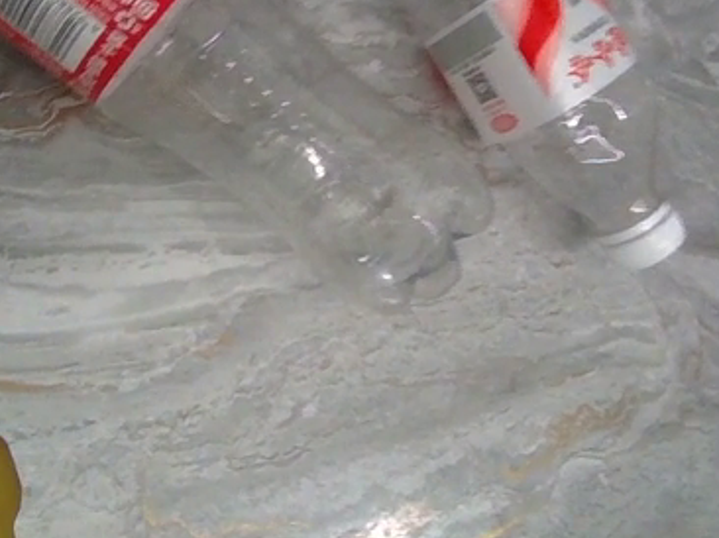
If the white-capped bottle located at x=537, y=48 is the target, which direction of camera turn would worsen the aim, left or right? Left
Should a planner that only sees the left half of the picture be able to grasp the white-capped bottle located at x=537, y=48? No
